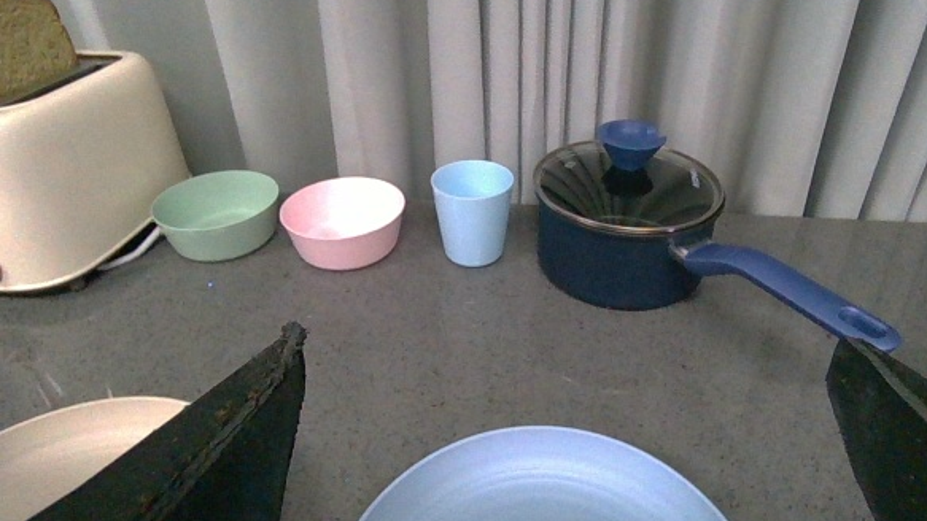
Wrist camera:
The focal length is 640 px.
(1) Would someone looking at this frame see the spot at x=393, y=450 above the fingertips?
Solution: No.
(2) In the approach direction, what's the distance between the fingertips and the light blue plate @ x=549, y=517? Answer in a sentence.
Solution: Along the tool axis, the light blue plate @ x=549, y=517 sits beyond the tool tip by 15 cm.
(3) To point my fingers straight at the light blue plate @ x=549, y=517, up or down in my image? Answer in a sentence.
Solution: In my own camera frame, to point at the light blue plate @ x=549, y=517 I have to go down.
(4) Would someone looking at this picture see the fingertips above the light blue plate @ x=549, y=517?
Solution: Yes.
